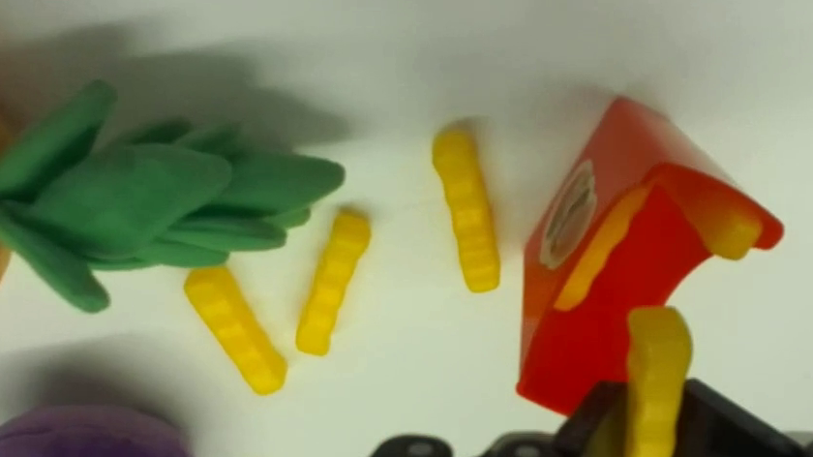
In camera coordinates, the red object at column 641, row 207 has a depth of 7.1 inches.
